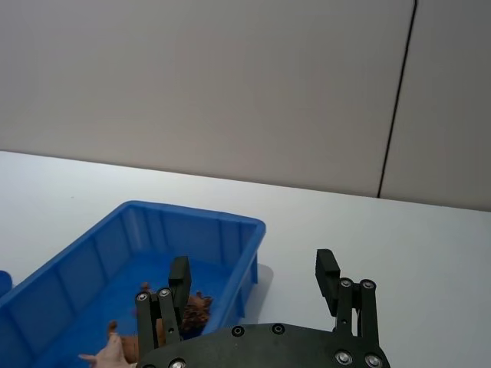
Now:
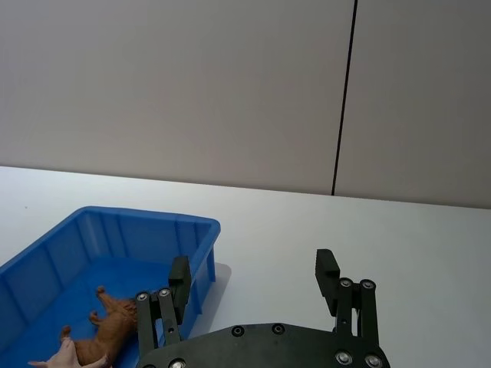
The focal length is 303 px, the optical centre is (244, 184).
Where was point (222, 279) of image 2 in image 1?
[265, 281]
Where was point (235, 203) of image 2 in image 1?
[276, 202]
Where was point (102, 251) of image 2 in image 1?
[144, 245]
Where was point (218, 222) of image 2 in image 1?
[263, 223]
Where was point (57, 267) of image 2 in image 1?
[103, 260]
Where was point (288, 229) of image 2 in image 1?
[331, 232]
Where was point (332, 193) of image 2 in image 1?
[378, 195]
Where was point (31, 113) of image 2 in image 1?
[78, 107]
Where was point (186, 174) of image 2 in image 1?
[224, 170]
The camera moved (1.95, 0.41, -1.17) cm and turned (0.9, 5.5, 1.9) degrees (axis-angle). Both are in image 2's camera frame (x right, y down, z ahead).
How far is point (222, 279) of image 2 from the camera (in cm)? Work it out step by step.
In image 1: (265, 281)
Lens distortion: small
Without the rotation = (265, 281) rotated by (-0.9, -5.5, -1.9) degrees = (239, 286)
Disparity in x = 239 - 222 = 17 px
Pixels from centre = 239 - 244 = -5 px
Depth = (focal length · move right - pixels from centre · move ahead) / disparity = (303 · 1.95 - (-5) · (-1.17)) / 17 = (590.85 - 5.85) / 17 = 585 / 17 = 34.4 cm
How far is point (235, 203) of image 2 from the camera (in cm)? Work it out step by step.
In image 1: (276, 202)
Lens distortion: small
Without the rotation = (276, 202) rotated by (-0.9, -5.5, -1.9) degrees = (247, 206)
Disparity in x = 247 - 235 = 12 px
Pixels from centre = 247 - 244 = 3 px
Depth = (focal length · move right - pixels from centre · move ahead) / disparity = (303 · 1.95 - 3 · (-1.17)) / 12 = (590.85 - (-3.51)) / 12 = 594.36 / 12 = 49.5 cm
